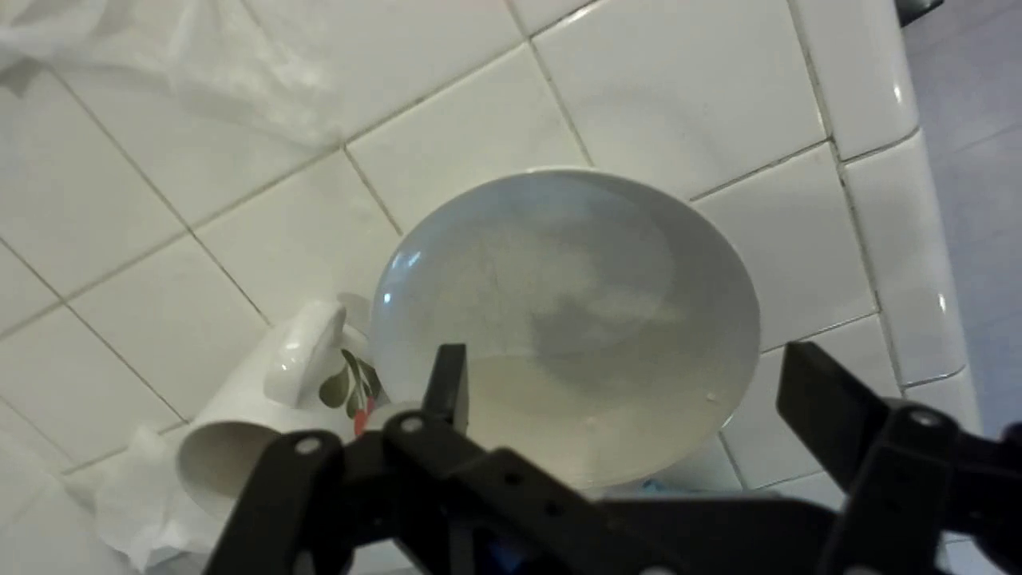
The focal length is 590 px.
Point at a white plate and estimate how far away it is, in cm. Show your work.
Position in the image: (558, 271)
Opposite edges: (402, 240), (742, 397)
Apparent span = √((742 - 402)² + (397 - 240)²) = 374 px
True span ≈ 20.8 cm
Distance = focal length · true span / apparent span = 590 · 20.8 / 374 = 32.8 cm
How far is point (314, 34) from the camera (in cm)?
28.7
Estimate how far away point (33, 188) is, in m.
0.34
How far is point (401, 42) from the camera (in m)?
0.29
